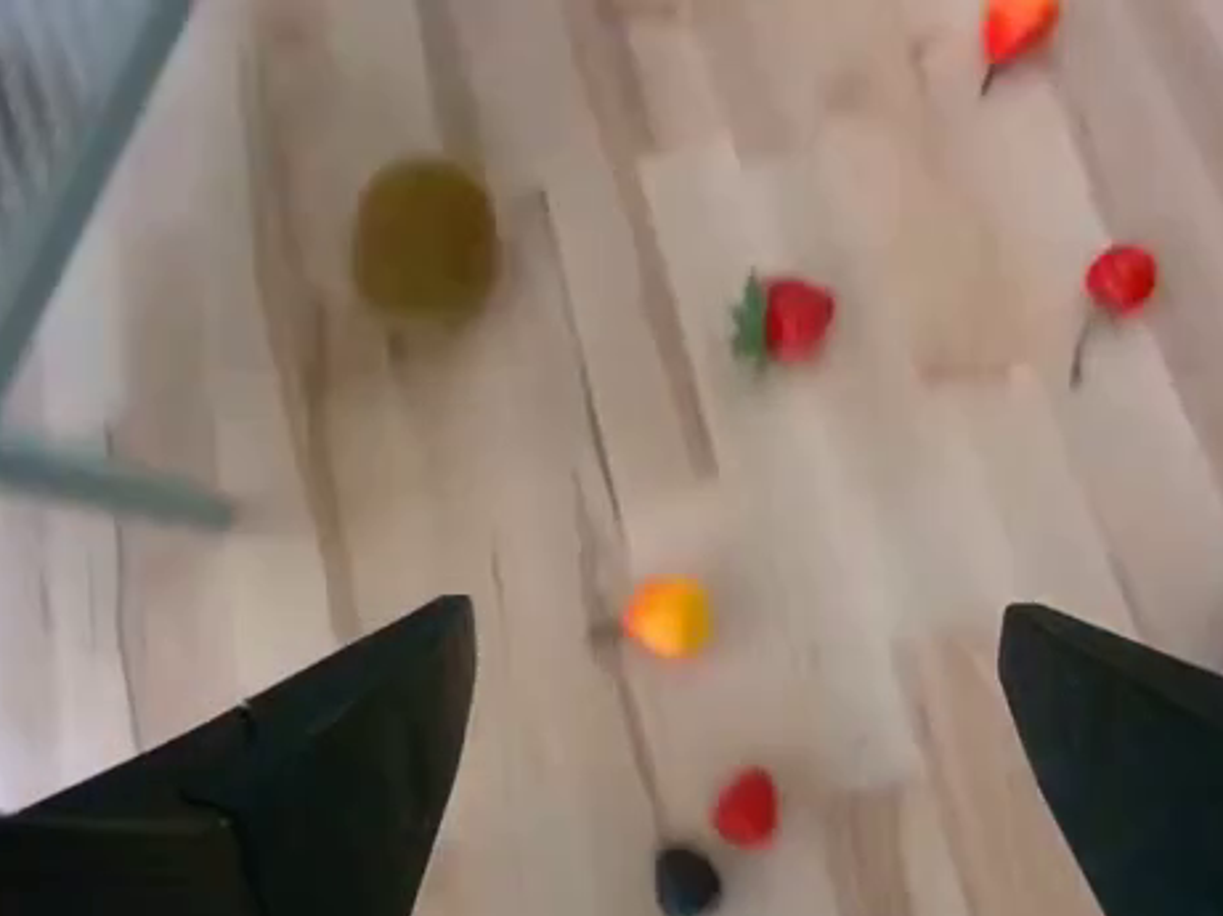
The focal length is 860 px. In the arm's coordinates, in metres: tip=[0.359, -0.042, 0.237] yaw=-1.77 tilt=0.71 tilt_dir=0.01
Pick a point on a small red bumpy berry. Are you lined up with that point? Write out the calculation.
Small red bumpy berry: at (746, 808)
Where the gripper would land, going straight down: (802, 736)
Gap right in the picture ≈ -0.019 m
Gap up in the picture ≈ -0.025 m
Picture right, in the arm's axes = (cos(yaw), sin(yaw)) = (cos(-1.77), sin(-1.77)) = (-0.198, -0.980)
Picture up, in the arm's axes = (-sin(yaw), cos(yaw)) = (0.980, -0.198)
Move = gap right × picture right + gap up × picture up = -0.019 × (-0.198, -0.980) + (-0.025) × (0.980, -0.198) = (-0.021, 0.024) m
Goal = tip + move = (0.359, -0.042) + (-0.021, 0.024) = (0.338, -0.018) m
Distance to move = √((-0.021)² + 0.024²) = 0.032 m
Lined up (within 0.02 m)? 0.032 ≥ 0.02, so no
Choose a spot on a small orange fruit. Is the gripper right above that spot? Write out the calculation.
Small orange fruit: at (669, 622)
Where the gripper would land, going straight down: (802, 736)
Gap right in the picture ≈ -0.043 m
Gap up in the picture ≈ 0.038 m
Picture right, in the arm's axes = (cos(yaw), sin(yaw)) = (cos(-1.77), sin(-1.77)) = (-0.198, -0.980)
Picture up, in the arm's axes = (-sin(yaw), cos(yaw)) = (0.980, -0.198)
Move = gap right × picture right + gap up × picture up = -0.043 × (-0.198, -0.980) + 0.038 × (0.980, -0.198) = (0.046, 0.035) m
Goal = tip + move = (0.359, -0.042) + (0.046, 0.035) = (0.405, -0.007) m
Distance to move = √(0.046² + 0.035²) = 0.058 m
Lined up (within 0.02 m)? 0.058 ≥ 0.02, so no
